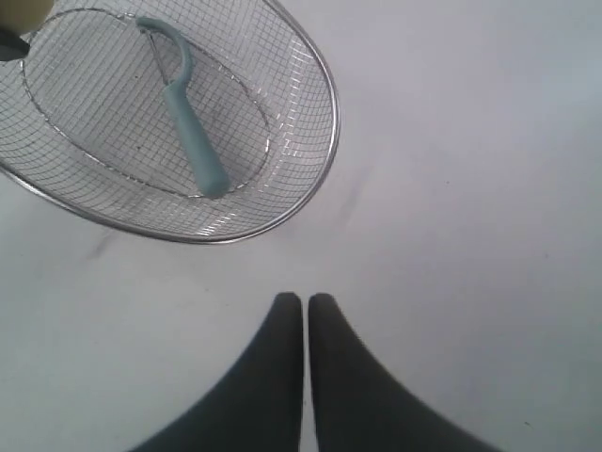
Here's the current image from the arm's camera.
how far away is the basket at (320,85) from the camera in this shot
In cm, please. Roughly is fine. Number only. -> 36
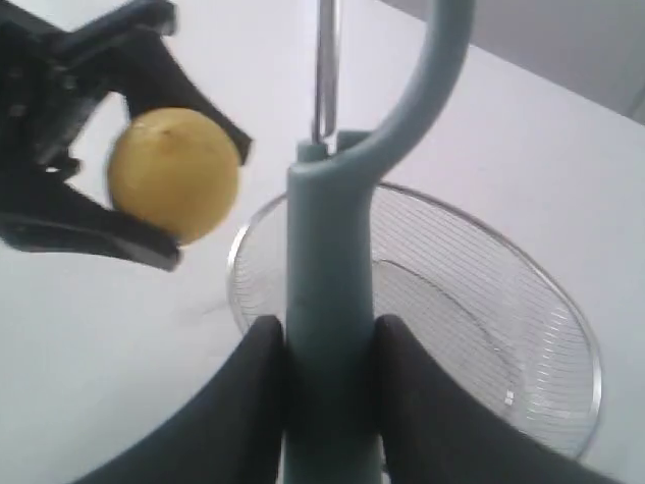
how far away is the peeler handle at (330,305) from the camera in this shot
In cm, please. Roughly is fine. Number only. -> 10
